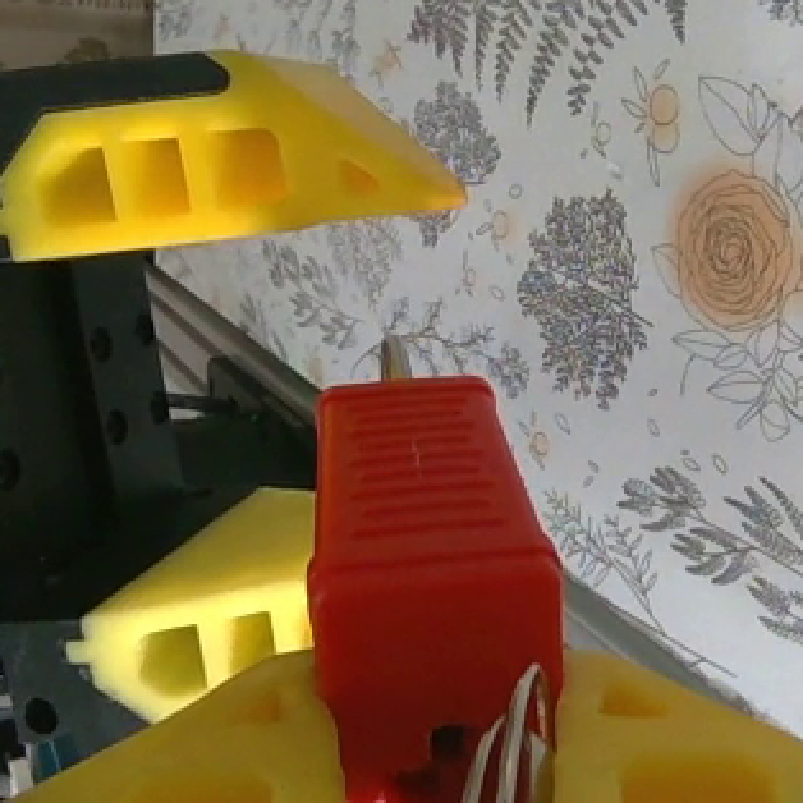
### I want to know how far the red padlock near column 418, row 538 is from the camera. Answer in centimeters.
8.2

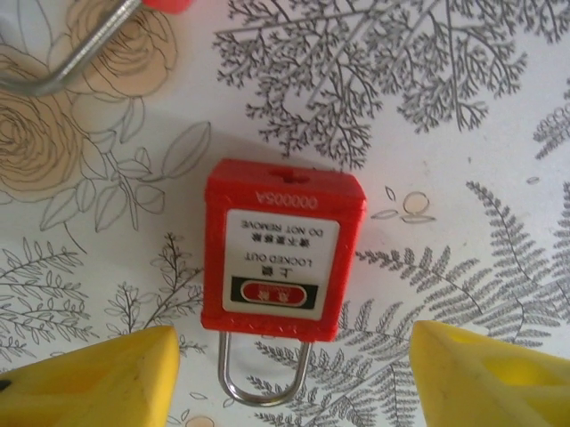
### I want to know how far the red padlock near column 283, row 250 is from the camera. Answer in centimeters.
8.7

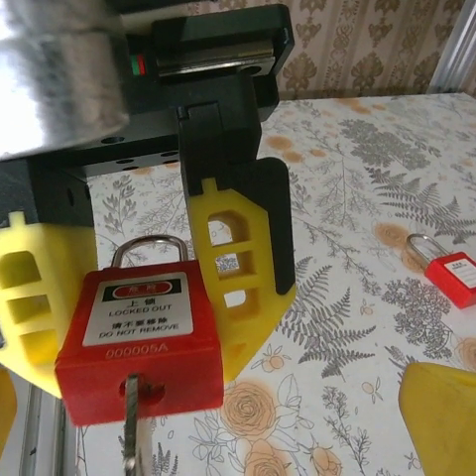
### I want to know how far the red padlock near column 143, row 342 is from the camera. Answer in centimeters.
9.1

